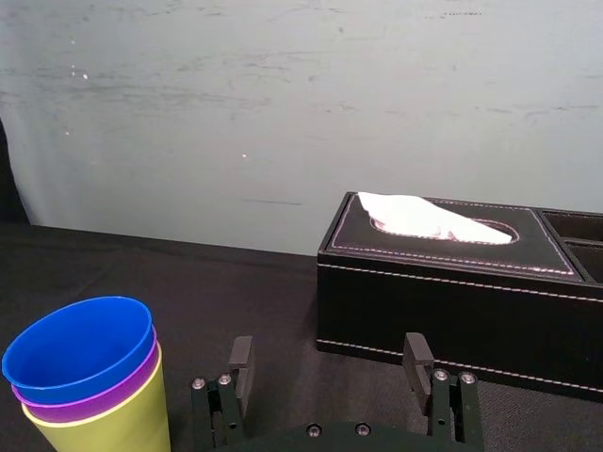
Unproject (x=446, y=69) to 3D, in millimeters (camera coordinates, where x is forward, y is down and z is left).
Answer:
(544, -241, -208)

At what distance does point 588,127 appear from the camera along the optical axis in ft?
1.730

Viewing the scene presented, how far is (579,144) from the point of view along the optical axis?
540 mm

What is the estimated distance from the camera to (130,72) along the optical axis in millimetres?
679

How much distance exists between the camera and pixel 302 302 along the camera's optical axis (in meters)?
0.367

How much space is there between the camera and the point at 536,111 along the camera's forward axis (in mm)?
536

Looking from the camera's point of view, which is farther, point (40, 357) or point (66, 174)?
point (66, 174)

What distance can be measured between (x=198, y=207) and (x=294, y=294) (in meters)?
0.463

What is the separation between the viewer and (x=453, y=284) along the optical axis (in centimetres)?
24.9

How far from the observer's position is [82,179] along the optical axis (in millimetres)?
821

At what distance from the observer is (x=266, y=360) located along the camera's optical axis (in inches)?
11.83

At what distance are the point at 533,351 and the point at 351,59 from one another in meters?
0.481

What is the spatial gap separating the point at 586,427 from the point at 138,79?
0.777m

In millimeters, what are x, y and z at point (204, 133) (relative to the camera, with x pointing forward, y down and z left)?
(695, -186, 188)

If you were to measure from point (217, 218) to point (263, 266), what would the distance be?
0.382 meters

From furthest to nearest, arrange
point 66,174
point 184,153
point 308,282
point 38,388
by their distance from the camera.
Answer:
point 66,174 → point 184,153 → point 308,282 → point 38,388

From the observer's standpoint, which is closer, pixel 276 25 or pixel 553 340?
pixel 553 340

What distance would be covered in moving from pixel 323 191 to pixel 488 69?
12.62 inches

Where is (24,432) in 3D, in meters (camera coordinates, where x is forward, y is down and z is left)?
(0.246, 0.134, 0.187)

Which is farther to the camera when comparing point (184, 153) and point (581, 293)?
point (184, 153)

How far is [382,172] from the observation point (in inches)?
25.21

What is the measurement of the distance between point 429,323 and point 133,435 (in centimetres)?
19.8

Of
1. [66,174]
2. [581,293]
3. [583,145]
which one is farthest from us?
[66,174]
